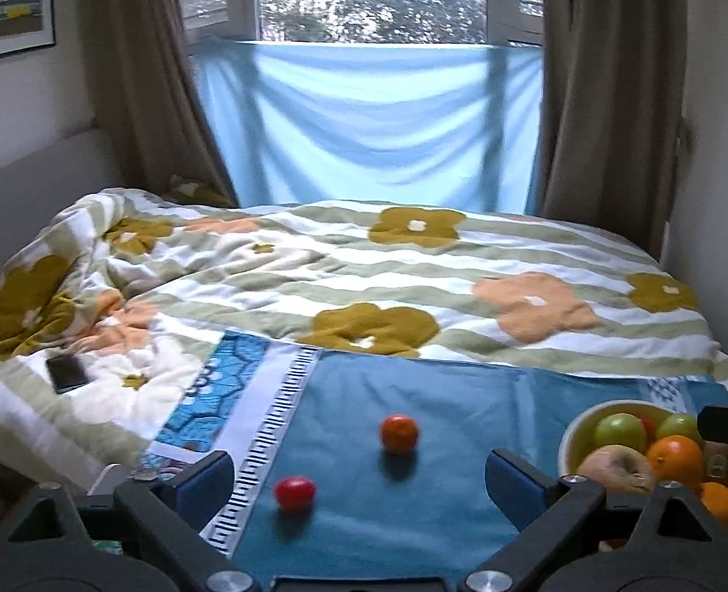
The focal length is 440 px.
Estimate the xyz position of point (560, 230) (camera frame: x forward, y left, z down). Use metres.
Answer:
(1.247, -0.598, -0.214)

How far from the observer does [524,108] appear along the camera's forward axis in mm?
1467

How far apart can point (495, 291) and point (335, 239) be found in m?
0.49

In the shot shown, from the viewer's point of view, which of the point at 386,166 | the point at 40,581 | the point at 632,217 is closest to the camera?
the point at 40,581

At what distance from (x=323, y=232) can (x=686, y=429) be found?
1101 mm

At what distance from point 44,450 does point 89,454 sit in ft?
0.41

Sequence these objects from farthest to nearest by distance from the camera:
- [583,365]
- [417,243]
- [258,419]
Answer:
[417,243]
[583,365]
[258,419]

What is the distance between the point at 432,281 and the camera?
1023mm

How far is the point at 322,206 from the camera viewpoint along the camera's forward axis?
1.40 m

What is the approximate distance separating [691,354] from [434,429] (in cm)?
69.9

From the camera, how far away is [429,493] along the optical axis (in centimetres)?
34.4

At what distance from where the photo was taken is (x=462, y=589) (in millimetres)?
56

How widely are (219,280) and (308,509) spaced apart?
84.6 centimetres

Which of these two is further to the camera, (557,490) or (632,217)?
(632,217)

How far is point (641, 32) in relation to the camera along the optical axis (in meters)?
1.05

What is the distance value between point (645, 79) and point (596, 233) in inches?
23.53

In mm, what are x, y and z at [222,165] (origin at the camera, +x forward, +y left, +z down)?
(1692, 574, -547)

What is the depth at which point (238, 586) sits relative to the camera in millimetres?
55

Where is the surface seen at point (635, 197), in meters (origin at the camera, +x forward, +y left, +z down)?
(1.356, -0.975, -0.390)

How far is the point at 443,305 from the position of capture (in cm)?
93.5

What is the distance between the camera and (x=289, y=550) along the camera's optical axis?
297 mm

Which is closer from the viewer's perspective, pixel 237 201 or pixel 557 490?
pixel 557 490

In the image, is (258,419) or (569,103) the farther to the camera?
(569,103)
